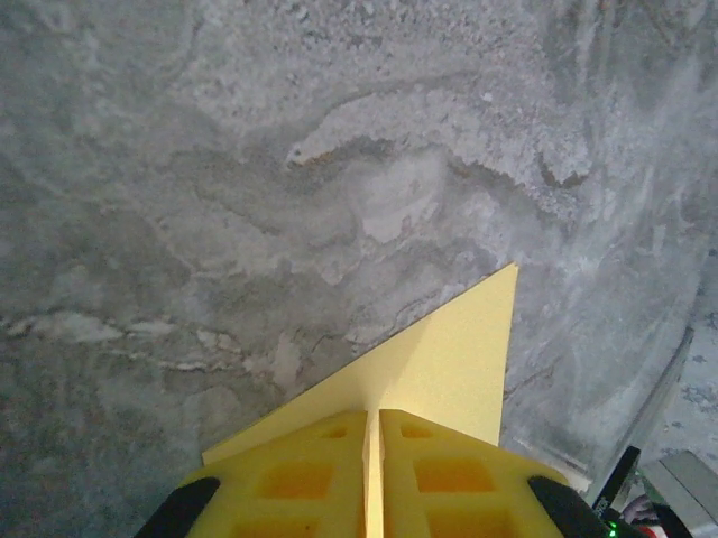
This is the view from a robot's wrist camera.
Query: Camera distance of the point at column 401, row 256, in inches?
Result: Roughly 3.4 inches.
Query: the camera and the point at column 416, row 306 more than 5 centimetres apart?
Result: Yes.
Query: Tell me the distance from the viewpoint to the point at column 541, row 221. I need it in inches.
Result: Roughly 5.1 inches.
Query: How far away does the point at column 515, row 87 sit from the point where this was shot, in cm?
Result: Roughly 10.0 centimetres.
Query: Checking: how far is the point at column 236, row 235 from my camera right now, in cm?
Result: Roughly 6.1 centimetres.
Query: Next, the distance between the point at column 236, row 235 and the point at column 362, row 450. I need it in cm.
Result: Roughly 4.1 centimetres.
